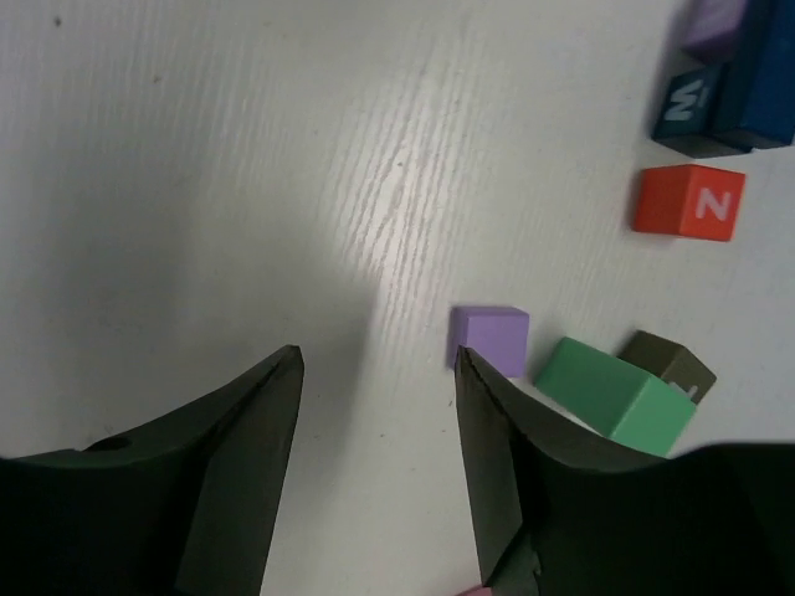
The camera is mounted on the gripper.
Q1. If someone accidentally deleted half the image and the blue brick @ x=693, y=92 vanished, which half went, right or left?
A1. right

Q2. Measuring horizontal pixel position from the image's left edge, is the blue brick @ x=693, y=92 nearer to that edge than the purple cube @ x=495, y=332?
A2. no

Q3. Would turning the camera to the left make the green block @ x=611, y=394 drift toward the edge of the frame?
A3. yes

